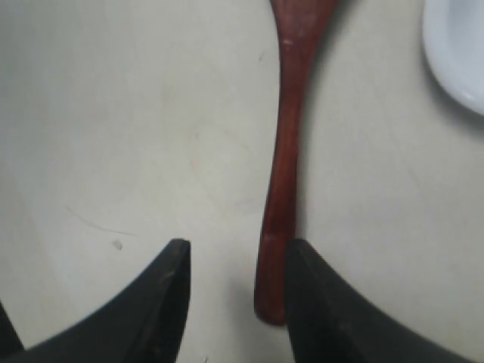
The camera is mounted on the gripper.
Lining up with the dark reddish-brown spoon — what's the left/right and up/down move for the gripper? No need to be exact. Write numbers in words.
Right: nineteen millimetres, then up: seventy-four millimetres.

